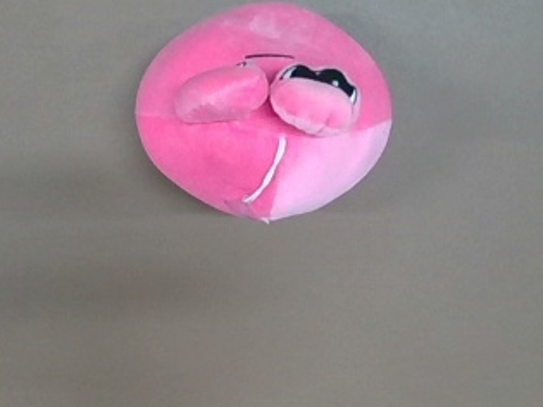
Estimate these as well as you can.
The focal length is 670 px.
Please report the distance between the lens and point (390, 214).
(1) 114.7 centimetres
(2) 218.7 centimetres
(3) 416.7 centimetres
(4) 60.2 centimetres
(4)
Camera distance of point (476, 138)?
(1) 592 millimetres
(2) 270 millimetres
(1)
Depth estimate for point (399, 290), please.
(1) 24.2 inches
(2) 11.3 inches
(1)
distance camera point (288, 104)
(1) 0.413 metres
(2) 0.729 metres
(1)
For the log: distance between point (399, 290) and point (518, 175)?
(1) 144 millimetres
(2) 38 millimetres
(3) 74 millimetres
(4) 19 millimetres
(1)
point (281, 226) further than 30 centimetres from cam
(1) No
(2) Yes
(2)
